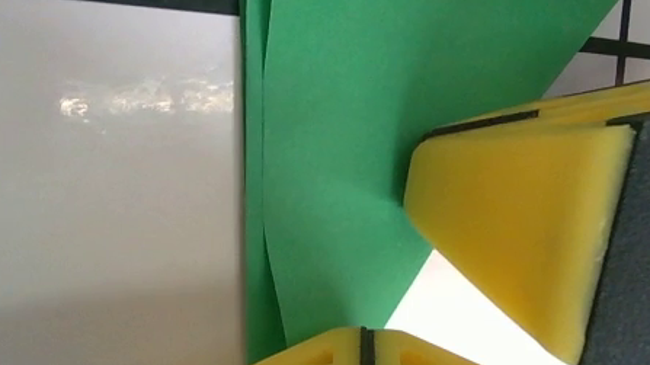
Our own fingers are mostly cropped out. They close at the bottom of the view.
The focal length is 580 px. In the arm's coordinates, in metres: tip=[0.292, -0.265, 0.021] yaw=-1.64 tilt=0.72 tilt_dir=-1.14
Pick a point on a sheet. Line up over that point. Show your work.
Sheet: at (435, 15)
Spot straight below the gripper: (327, 331)
Error right in the image ≈ 0.024 m
Error up in the image ≈ 0.057 m
Image right, in the arm's axes = (cos(yaw), sin(yaw)) = (cos(-1.64), sin(-1.64)) = (-0.069, -0.998)
Image up, in the arm's axes = (-sin(yaw), cos(yaw)) = (0.998, -0.069)
Move = error right · image right + error up · image up = 0.024 · (-0.069, -0.998) + 0.057 · (0.998, -0.069) = (0.055, -0.028) m
Goal = tip + move = (0.292, -0.265) + (0.055, -0.028) = (0.347, -0.293) m
Length of the move = √(0.055² + (-0.028)²) = 0.062 m
Lined up before moving (within 0.02 m)? 0.062 ≥ 0.02, so no
